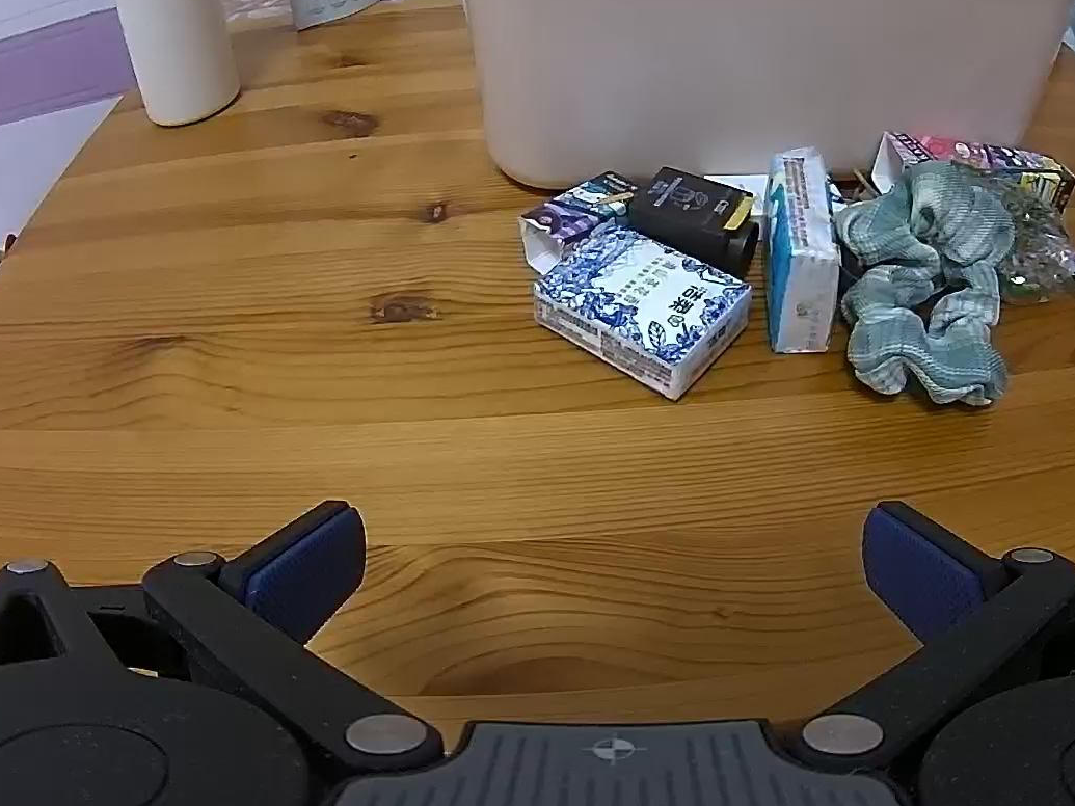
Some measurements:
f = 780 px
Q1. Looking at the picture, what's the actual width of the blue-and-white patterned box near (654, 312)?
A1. Just about 0.066 m.

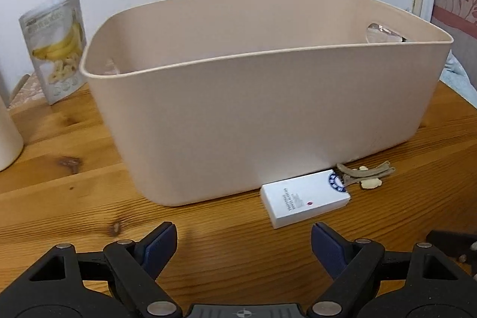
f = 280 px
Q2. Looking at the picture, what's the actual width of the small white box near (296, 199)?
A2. Just about 0.032 m.

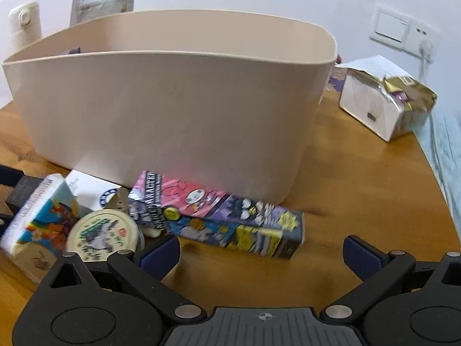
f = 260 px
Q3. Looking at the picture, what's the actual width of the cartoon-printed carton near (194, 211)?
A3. Just about 0.036 m.

